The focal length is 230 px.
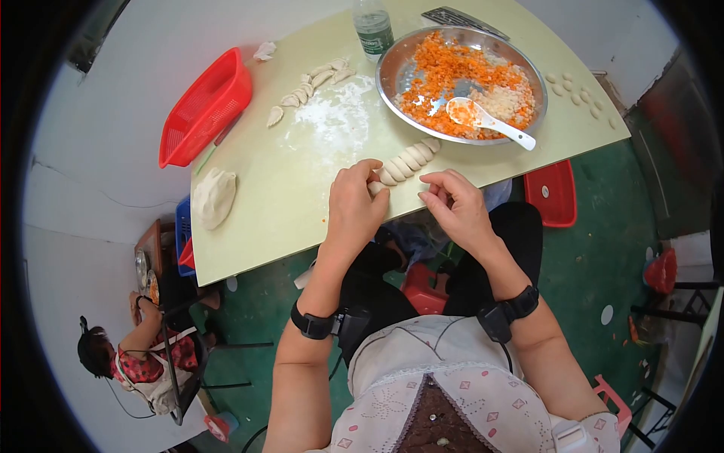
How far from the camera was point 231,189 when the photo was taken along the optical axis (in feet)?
1.206

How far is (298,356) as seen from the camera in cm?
26.6

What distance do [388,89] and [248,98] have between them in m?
0.333

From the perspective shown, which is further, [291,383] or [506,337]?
[506,337]

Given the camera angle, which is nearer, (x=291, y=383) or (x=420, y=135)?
(x=291, y=383)

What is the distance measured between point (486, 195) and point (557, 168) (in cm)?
54.1

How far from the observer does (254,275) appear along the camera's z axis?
3.773 feet

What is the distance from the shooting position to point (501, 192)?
84.9cm

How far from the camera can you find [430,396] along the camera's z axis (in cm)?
20.7

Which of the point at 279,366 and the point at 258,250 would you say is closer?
the point at 279,366

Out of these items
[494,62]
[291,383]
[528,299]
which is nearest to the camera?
[291,383]

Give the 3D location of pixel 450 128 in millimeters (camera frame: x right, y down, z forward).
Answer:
(102, -138, 289)

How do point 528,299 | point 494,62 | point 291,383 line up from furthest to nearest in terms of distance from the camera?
point 494,62 → point 528,299 → point 291,383

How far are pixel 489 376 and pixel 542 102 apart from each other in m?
0.385

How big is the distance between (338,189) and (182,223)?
1.205m

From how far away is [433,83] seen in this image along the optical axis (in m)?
0.320

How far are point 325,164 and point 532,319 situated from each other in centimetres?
39.0

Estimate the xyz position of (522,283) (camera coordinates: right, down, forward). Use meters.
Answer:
(0.196, 0.074, 0.262)

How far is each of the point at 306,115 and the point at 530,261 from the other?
0.562 m

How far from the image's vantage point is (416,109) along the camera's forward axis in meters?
0.314

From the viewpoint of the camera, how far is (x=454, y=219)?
0.265 metres

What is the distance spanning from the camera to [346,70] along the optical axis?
35.9 cm

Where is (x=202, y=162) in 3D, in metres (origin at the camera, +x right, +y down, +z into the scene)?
(-0.414, -0.156, 0.421)
